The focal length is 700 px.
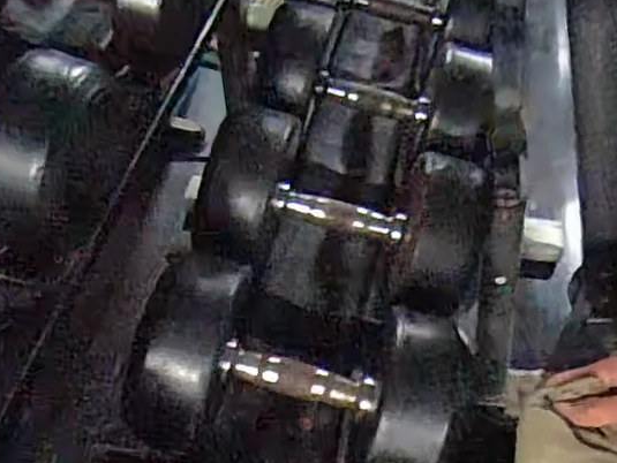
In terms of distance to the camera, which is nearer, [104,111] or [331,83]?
[104,111]

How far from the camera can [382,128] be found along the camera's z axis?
94.5cm

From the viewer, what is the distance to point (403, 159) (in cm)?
96.6

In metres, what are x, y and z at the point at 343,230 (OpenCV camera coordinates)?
(0.038, 0.000, 0.780)

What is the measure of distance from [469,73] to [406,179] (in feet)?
0.528

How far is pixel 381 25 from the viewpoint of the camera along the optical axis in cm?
113.2

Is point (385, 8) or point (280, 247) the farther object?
point (385, 8)

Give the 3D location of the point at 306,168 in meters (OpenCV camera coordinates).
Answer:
(-0.003, -0.086, 0.959)

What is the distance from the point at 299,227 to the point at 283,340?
0.429ft

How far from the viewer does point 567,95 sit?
1.640 m

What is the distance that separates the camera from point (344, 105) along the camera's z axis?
36.77 inches

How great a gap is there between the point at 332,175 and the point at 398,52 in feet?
1.056

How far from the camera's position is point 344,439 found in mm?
702

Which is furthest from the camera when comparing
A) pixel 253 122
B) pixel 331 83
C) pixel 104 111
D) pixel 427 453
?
pixel 331 83

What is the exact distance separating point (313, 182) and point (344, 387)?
38.4cm

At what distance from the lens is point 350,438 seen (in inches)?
27.65

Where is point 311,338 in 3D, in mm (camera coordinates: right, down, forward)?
(4, 123, 797)

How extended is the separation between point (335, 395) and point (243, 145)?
1.018ft

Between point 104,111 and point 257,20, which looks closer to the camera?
point 104,111

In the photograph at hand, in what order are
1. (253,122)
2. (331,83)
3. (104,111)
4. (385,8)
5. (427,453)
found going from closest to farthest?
(427,453) < (104,111) < (253,122) < (331,83) < (385,8)

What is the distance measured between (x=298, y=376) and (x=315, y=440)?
97 millimetres

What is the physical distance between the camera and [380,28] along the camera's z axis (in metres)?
1.136

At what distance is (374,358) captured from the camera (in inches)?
31.75
